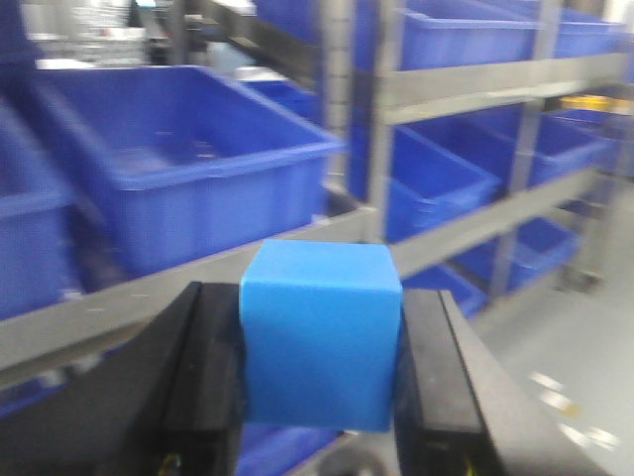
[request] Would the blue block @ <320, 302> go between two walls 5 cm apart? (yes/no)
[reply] yes
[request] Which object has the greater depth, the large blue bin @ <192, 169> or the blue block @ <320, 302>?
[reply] large blue bin
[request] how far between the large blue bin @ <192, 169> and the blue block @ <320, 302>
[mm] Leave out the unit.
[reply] 557
